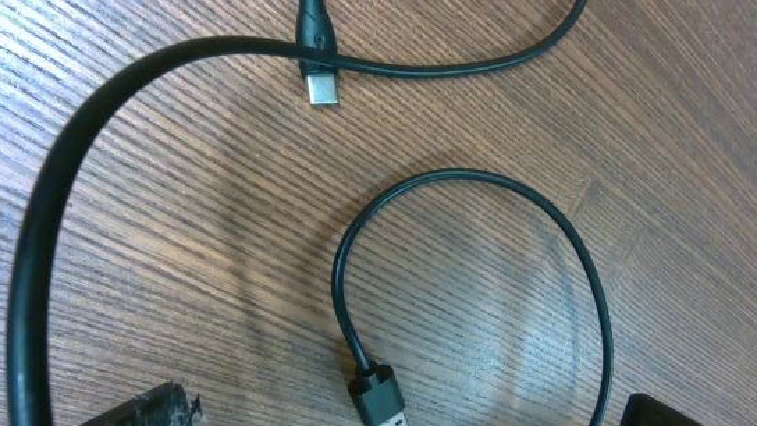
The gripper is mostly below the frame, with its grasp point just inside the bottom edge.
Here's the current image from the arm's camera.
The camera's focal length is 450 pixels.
<question>Would lining up on the plug near (375, 390) mean heading right?</question>
<answer>no</answer>
<question>In the approach direction, what's the distance between the fingertips and the plug near (375, 390) (meters)?</question>
<answer>0.037 m</answer>
